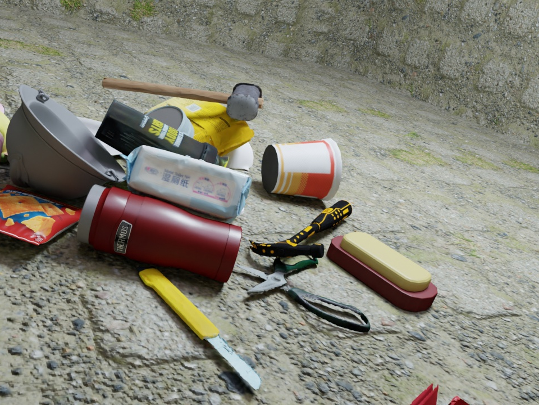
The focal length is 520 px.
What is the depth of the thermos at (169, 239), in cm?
67.8
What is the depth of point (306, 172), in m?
0.952
